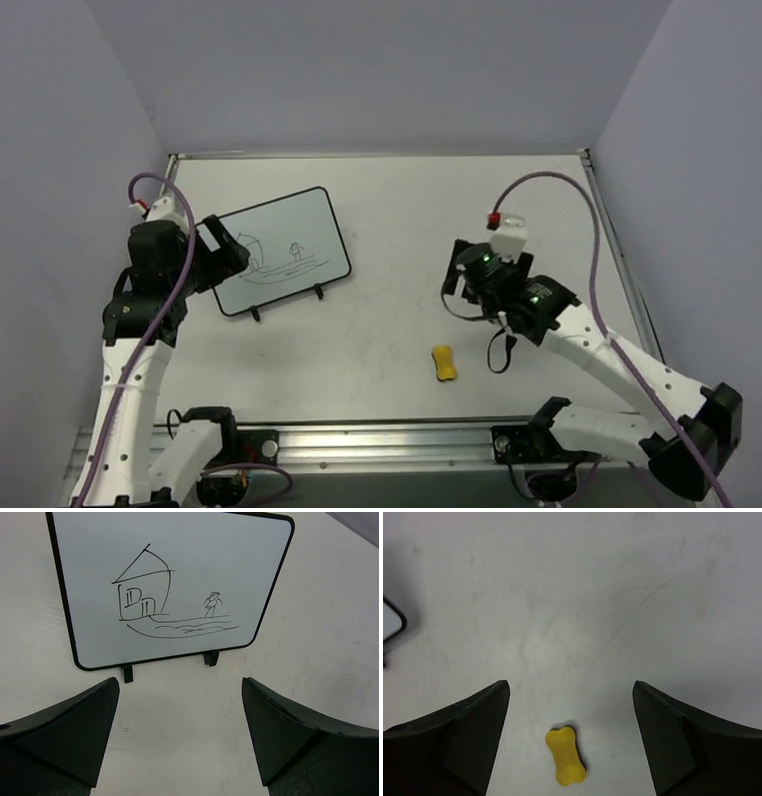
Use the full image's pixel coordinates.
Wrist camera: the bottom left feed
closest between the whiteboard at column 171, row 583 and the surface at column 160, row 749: the whiteboard at column 171, row 583
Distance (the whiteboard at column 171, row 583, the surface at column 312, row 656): 0.396 meters
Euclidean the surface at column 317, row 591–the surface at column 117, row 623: 0.477 meters
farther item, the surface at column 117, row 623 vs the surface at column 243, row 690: the surface at column 117, row 623
